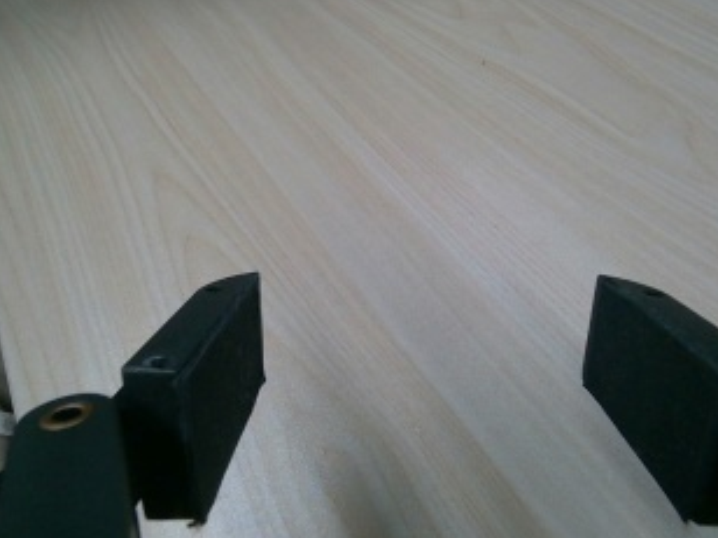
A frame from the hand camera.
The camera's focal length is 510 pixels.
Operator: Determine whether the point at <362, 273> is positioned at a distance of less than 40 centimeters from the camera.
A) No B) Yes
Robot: B
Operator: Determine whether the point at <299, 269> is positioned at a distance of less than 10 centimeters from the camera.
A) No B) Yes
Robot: A
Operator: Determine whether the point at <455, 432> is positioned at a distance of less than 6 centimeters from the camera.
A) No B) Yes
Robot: A
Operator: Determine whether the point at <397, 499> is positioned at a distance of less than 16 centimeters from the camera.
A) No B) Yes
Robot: B
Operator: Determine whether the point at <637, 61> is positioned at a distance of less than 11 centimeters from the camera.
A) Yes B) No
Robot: B
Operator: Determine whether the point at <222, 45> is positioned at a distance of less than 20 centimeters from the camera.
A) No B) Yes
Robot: A
